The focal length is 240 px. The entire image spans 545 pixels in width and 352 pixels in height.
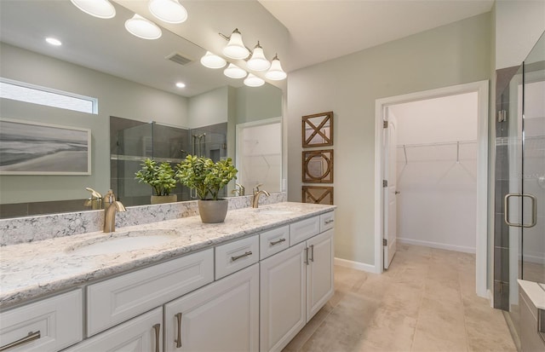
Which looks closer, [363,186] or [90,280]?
[90,280]

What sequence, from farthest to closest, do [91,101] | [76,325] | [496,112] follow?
1. [496,112]
2. [91,101]
3. [76,325]

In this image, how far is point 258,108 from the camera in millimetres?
2363

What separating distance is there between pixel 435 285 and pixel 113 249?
9.86 ft

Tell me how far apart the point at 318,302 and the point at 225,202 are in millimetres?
1145

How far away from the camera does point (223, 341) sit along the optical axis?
1.13m

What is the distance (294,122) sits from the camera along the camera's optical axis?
11.8ft

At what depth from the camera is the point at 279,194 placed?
2631 mm

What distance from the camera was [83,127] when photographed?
1.22m

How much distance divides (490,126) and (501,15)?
94 cm

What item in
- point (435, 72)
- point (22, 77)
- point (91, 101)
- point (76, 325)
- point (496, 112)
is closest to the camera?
point (76, 325)

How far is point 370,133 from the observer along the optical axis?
9.61 feet

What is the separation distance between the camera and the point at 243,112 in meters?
2.18

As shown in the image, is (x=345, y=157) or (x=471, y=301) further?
(x=345, y=157)

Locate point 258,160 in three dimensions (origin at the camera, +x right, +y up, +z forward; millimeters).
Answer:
(-140, 152, 2389)

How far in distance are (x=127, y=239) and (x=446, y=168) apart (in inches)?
167

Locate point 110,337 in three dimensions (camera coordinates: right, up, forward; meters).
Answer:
(-0.51, -0.51, 0.76)

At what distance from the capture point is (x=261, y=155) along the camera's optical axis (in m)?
2.41

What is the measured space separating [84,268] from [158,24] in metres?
1.50

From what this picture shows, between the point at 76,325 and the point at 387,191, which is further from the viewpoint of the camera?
the point at 387,191

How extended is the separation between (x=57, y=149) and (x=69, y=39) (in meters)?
0.55

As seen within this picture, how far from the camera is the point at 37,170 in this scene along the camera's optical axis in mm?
1075

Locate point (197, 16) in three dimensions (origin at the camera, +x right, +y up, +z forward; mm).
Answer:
(-548, 1171, 1769)
